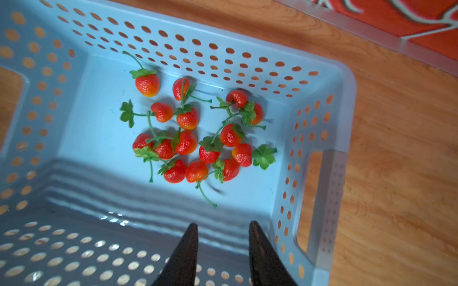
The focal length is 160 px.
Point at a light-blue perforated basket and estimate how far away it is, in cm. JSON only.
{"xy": [93, 225], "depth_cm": 18.3}
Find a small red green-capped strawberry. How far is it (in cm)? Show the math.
Location: (163, 110)
Endpoints: (154, 103), (169, 119)
Size in the image = √((169 − 154)² + (119 − 103)²) = 22 px
True size ≈ 2.5 cm
Depth = focal length × true size / size in the image = 160 × 2.5 / 22 = 18.2 cm
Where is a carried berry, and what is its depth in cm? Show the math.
Location: (237, 95)
Endpoints: (229, 93), (247, 102)
Size in the image = √((247 − 229)² + (102 − 93)²) = 20 px
True size ≈ 2.4 cm
Depth = focal length × true size / size in the image = 160 × 2.4 / 20 = 19.2 cm
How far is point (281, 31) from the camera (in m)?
0.221
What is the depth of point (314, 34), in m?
0.222
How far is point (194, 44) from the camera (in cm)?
14.7
